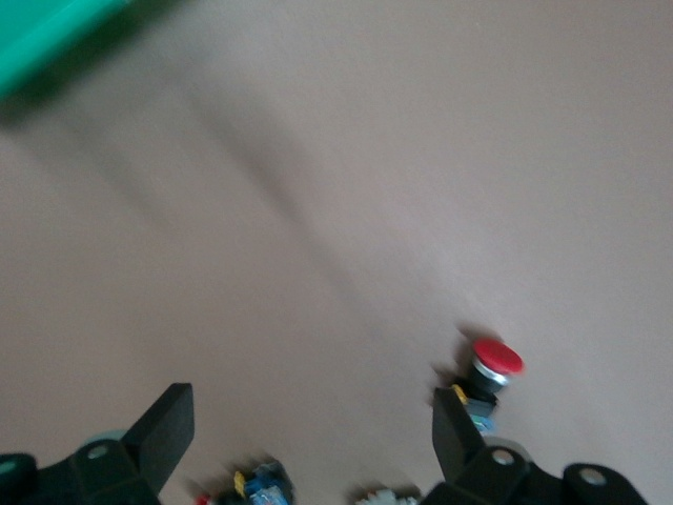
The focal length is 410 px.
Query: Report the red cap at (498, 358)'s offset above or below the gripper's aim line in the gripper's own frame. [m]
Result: You'd move 0.025 meters down.
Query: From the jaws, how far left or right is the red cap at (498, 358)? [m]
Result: Approximately 0.129 meters right.
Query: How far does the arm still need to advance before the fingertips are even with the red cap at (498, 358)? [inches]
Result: I'd say 5.4 inches.
